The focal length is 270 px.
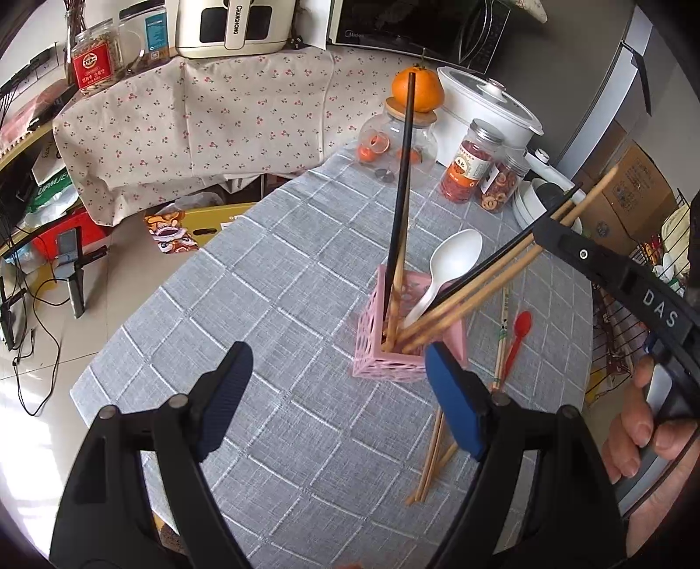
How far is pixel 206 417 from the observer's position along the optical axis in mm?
66

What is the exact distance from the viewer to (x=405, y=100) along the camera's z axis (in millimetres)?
316

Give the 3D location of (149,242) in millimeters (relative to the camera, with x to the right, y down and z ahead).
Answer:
(-499, -89, 583)

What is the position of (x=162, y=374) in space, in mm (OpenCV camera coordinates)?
(-183, 103, 224)

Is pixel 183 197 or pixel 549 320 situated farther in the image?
pixel 183 197

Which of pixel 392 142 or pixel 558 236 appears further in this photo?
pixel 392 142

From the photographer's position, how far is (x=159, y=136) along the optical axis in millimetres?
390

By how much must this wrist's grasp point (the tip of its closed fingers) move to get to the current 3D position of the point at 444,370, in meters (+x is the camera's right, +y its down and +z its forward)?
(0.042, 0.003, -0.035)

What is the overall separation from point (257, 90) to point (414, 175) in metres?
0.349

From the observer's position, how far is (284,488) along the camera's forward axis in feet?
0.627

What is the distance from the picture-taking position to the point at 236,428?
214 millimetres

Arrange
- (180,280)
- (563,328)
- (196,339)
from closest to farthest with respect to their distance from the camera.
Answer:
1. (196,339)
2. (180,280)
3. (563,328)

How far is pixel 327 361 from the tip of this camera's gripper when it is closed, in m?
0.144

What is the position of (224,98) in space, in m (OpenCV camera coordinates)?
(-0.222, -0.348, 0.409)

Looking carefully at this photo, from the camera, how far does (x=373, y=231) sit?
14.30 inches

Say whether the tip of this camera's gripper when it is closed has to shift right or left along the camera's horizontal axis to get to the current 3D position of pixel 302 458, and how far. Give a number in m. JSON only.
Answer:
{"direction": "left", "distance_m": 0.034}

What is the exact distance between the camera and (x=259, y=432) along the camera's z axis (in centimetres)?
21.7

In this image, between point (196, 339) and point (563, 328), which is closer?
point (196, 339)

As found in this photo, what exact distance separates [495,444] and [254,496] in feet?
0.782

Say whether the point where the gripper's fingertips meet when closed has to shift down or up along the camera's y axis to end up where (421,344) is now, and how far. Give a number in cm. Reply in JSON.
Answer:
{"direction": "down", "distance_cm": 2.7}

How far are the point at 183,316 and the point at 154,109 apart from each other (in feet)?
1.332

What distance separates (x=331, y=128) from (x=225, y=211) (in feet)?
0.990

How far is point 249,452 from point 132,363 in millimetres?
160

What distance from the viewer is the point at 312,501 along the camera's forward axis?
18.8 cm

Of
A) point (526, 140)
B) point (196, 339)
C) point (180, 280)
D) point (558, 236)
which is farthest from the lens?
point (526, 140)

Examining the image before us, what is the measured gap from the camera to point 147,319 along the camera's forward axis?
249 millimetres

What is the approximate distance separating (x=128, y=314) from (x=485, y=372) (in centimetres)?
70.2
